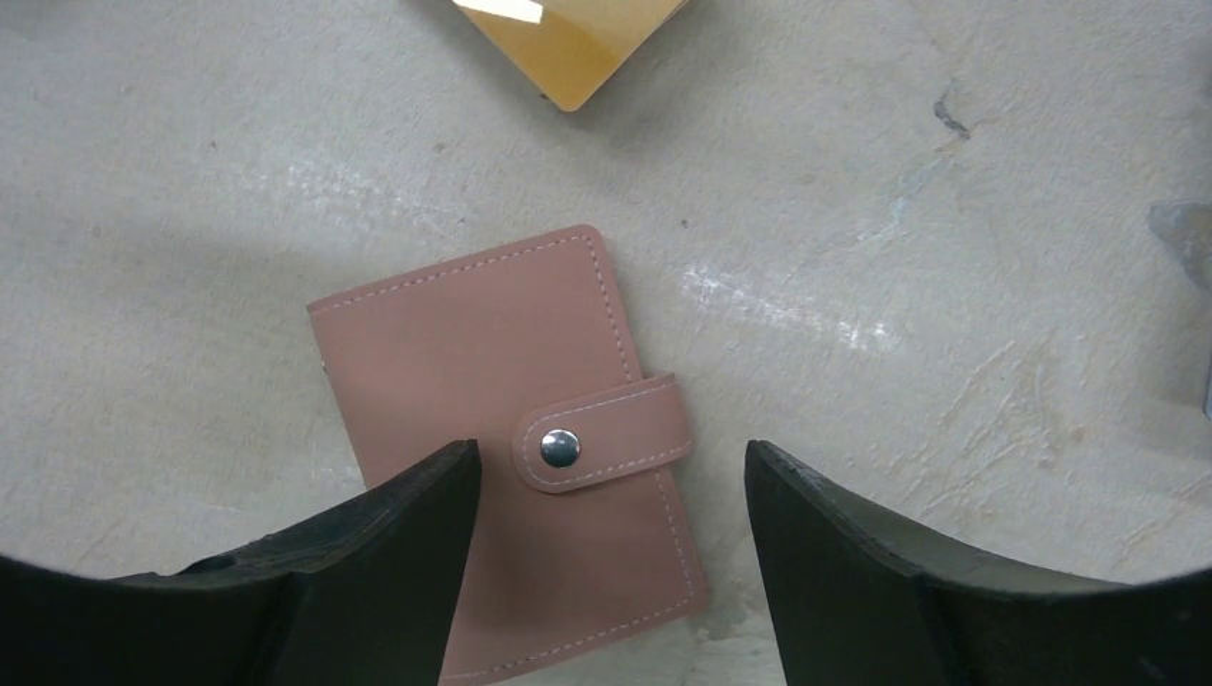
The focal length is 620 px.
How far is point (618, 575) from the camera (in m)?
0.160
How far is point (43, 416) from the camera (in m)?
0.171
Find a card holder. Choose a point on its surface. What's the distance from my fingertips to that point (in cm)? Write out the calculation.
Where the fingertips would meet: at (609, 461), depth: about 14.8 cm
Card holder: at (478, 349), depth: about 15.6 cm
Ahead = object depth - fingertip depth = 15.6 - 14.8 = 0.8 cm
Right of the fingertips: about -3.3 cm
Down from the fingertips: about -2.7 cm
Total distance = sqrt(ahead^2 + right^2 + down^2) = sqrt(0.8^2 + (-3.3)^2 + (-2.7)^2) = 4.3 cm
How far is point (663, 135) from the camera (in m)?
0.166
